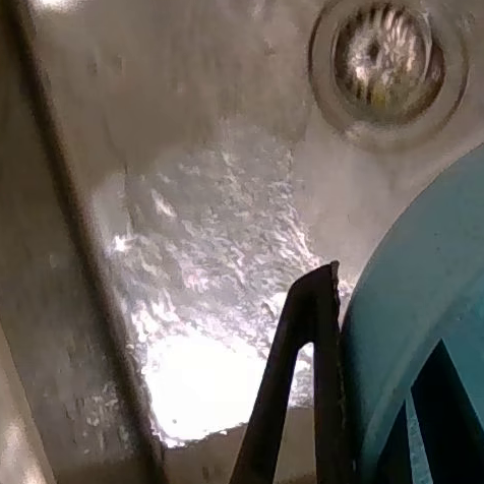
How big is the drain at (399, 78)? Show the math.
Real size ≈ 11.3 cm
Edges: (314, 31), (452, 108)
Apparent size = sqrt((452 - 314)^2 + (108 - 31)^2) = 158 px
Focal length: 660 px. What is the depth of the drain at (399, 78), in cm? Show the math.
Depth = focal length * real size / apparent size = 660 * 11.3 / 158 = 47.2 cm
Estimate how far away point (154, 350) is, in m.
0.459
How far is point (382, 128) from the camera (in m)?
0.470
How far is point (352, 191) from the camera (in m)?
0.472
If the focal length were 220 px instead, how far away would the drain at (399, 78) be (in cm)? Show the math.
Depth = focal length * real size / apparent size = 220 * 11.3 / 158 = 15.7 cm
